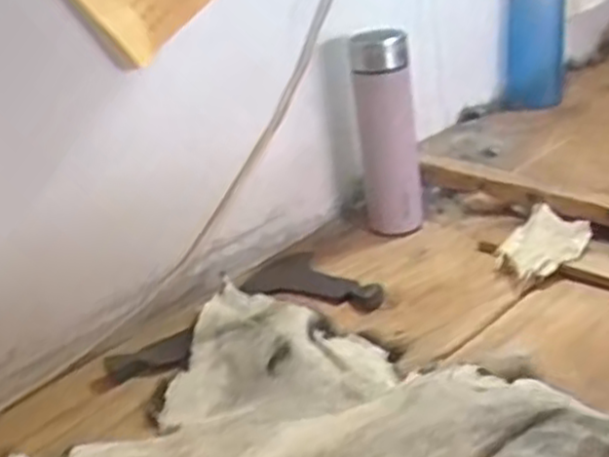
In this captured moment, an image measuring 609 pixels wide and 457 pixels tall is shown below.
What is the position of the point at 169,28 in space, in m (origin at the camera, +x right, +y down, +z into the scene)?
(-0.117, -0.173, 0.669)

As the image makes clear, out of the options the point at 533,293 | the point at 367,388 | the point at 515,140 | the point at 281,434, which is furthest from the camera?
the point at 515,140

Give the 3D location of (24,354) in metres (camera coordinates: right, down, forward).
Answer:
(-0.252, 0.114, 0.705)

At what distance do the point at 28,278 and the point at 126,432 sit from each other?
0.18m

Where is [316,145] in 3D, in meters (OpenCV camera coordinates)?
(0.013, -0.092, 0.853)

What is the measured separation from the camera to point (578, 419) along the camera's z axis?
481 mm

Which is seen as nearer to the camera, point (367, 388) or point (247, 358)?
point (367, 388)

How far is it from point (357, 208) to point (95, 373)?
0.36 meters

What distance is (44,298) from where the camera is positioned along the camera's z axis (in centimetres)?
72.1

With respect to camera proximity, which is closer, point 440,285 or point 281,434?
point 281,434

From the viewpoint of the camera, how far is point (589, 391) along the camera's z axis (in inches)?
23.42

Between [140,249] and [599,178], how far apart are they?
53.6cm

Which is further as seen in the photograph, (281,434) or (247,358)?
(247,358)

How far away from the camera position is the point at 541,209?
83.8 cm

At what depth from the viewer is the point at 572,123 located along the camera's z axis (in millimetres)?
1054

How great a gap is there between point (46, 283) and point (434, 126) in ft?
1.85

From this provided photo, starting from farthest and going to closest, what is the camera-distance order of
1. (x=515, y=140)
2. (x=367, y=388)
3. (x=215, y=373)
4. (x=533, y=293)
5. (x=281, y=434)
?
(x=515, y=140) → (x=533, y=293) → (x=215, y=373) → (x=367, y=388) → (x=281, y=434)

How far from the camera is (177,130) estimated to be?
0.79m

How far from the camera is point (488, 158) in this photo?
95.1 cm

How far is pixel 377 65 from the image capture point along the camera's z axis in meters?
0.80

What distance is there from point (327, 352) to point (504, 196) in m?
0.34

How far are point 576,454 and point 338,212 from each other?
49.5 centimetres

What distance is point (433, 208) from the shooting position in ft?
3.04
